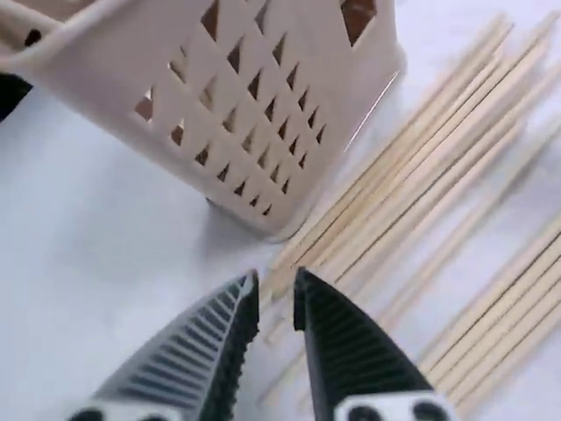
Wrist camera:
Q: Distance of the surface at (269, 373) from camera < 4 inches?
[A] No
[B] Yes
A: A
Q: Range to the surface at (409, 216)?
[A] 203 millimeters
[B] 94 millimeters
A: A
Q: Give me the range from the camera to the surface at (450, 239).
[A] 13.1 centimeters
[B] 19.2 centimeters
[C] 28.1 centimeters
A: B
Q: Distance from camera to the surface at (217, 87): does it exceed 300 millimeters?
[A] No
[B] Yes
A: A
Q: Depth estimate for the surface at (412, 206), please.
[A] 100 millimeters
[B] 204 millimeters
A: B
